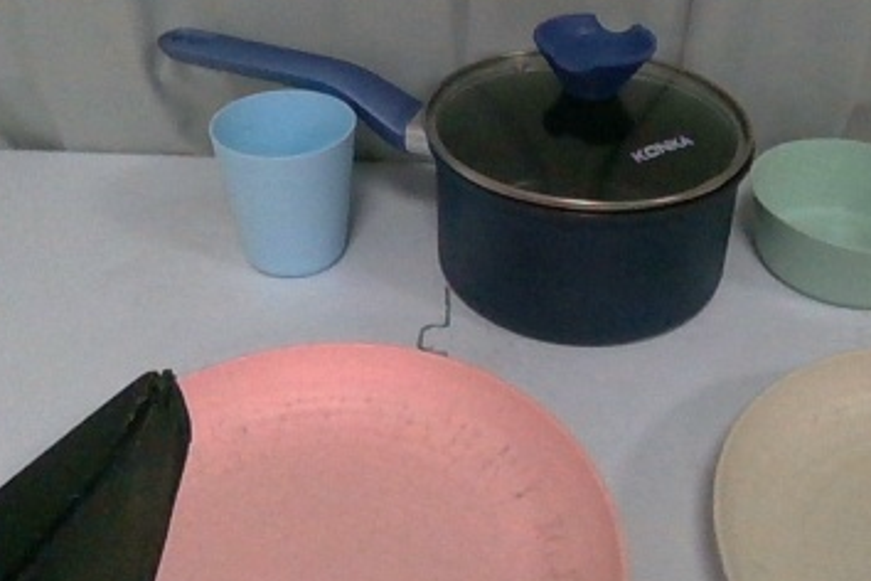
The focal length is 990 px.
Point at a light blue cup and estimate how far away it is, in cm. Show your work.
Pixel: (311, 190)
Endpoints: (282, 92), (282, 274)
Size in the image = 274 - 92 = 182 px
True size: about 10.1 cm
Distance = focal length * true size / size in the image = 990 * 10.1 / 182 = 54.9 cm
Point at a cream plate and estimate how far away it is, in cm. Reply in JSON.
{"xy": [867, 567], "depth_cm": 37.9}
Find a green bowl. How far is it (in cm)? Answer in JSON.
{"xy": [857, 227], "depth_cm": 58.8}
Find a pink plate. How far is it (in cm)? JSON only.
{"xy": [392, 567], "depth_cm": 37.8}
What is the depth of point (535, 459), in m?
0.404
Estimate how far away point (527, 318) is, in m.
0.496
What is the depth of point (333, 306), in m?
0.523
